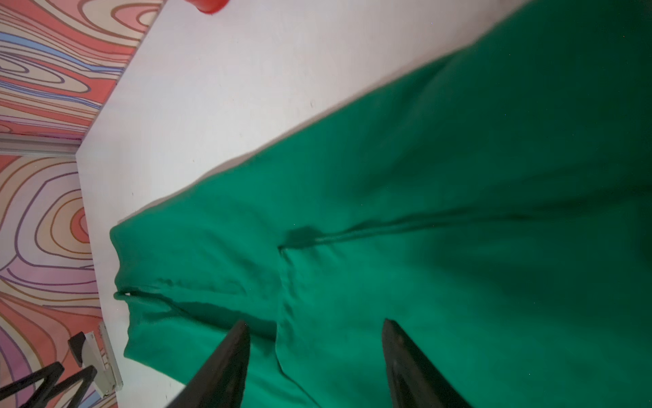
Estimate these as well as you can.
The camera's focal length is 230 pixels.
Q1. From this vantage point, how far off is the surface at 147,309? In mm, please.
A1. Roughly 350 mm.

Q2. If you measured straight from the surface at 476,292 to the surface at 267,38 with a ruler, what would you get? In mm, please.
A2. Roughly 199 mm.

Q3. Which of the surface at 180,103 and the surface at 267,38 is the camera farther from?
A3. The surface at 180,103.

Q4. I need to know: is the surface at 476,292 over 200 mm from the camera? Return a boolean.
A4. False

